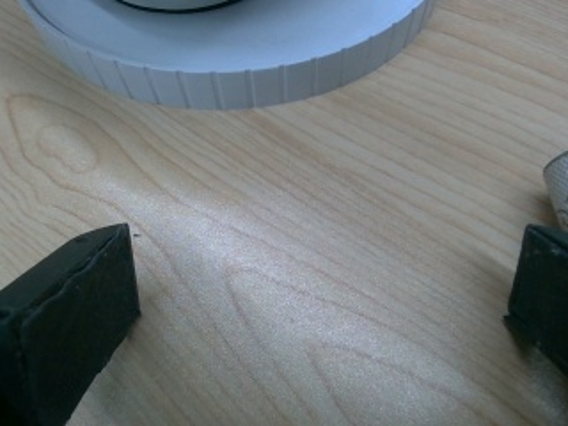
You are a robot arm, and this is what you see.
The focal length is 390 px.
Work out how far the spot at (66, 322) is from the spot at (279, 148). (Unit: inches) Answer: About 3.0 in
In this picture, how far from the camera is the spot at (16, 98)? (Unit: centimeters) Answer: About 12.9 cm
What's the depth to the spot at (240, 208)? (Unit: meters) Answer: About 0.109 m
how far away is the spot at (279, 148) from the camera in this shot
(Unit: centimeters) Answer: About 11.8 cm
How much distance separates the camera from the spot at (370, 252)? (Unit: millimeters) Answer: About 103 mm
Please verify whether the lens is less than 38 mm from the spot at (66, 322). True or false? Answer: False
